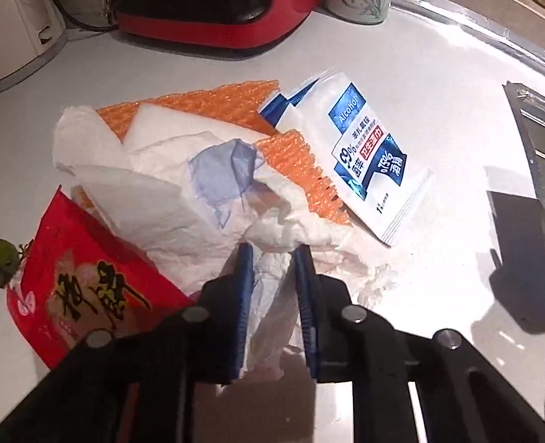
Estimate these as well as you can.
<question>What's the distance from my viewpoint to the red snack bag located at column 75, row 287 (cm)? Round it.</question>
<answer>Looks like 13 cm.</answer>
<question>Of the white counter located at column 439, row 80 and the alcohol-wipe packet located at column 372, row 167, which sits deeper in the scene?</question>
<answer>The white counter is the farther one.</answer>
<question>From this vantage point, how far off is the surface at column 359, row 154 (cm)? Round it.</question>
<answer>Depth: 19 cm.</answer>
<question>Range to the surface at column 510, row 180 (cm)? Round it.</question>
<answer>20 cm or so.</answer>
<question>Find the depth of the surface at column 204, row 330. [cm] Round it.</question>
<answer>Around 8 cm.</answer>
